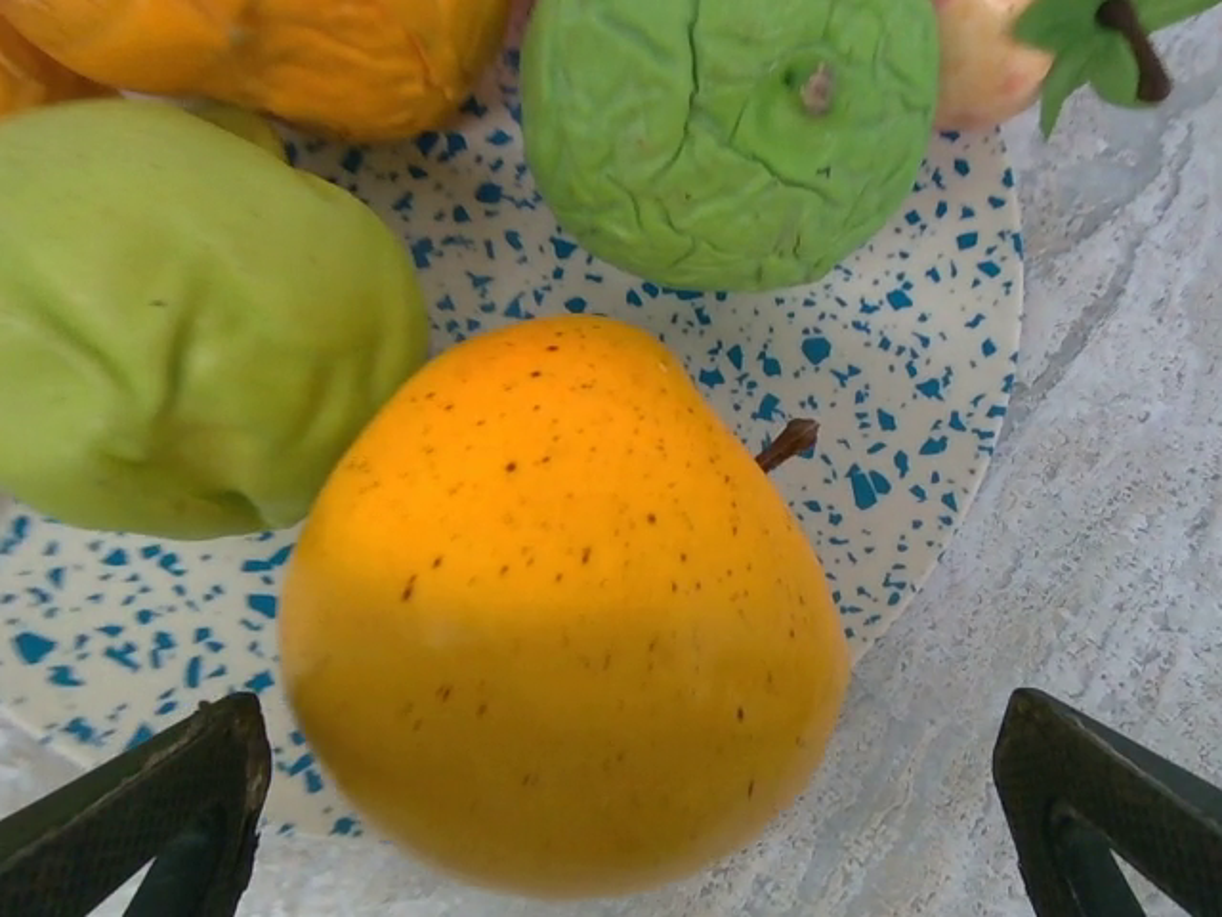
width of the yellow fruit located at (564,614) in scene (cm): 6.1
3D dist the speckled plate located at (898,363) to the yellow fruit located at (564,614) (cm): 11.7
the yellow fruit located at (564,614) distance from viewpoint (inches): 2.9
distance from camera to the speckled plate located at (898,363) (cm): 16.3
